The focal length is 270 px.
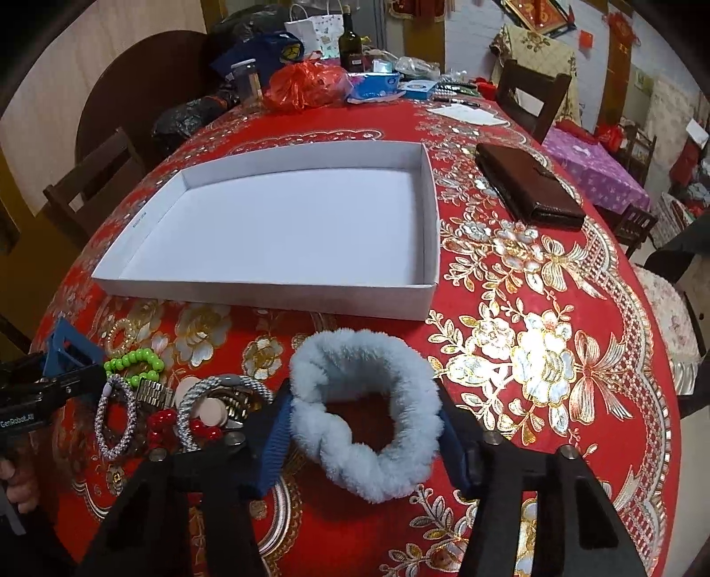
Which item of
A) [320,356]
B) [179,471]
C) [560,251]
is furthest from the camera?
[560,251]

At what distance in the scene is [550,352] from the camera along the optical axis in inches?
5.68

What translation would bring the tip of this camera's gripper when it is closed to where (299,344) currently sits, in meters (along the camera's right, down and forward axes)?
(-0.036, -0.019, 0.035)

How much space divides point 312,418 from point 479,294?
0.136 meters

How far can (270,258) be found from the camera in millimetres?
206

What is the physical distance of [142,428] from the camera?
0.414 feet

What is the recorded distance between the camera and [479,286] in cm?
17.8

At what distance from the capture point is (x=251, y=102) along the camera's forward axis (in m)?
0.573

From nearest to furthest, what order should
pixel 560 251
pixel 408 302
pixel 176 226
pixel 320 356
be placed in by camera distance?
pixel 320 356, pixel 408 302, pixel 560 251, pixel 176 226

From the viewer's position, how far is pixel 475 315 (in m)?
0.165

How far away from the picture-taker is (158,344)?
17.3 centimetres

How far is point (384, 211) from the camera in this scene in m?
0.229

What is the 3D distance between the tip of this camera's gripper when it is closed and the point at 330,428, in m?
0.034

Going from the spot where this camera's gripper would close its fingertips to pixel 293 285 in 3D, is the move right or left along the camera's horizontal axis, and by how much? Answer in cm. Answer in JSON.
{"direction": "left", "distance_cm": 3.7}

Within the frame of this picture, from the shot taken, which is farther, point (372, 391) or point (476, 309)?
point (476, 309)

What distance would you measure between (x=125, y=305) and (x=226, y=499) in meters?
0.255

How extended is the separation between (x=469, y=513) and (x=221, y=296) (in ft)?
0.654

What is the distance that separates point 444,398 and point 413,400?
0.015 metres

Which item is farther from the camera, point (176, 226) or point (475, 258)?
point (176, 226)

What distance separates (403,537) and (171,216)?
39.7 centimetres

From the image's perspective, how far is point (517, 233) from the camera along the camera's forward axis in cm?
20.8

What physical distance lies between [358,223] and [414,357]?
150 mm

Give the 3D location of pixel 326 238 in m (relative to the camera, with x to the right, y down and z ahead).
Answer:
(-0.025, -0.062, 0.214)

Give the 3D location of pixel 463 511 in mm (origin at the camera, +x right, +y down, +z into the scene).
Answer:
(52, 97, 103)

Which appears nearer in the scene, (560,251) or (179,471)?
(179,471)

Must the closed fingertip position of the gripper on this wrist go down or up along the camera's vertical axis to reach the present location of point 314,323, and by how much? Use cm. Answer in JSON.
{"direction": "up", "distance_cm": 3.1}

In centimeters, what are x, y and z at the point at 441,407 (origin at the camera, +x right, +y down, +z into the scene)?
(3.2, 3.5, 9.5)
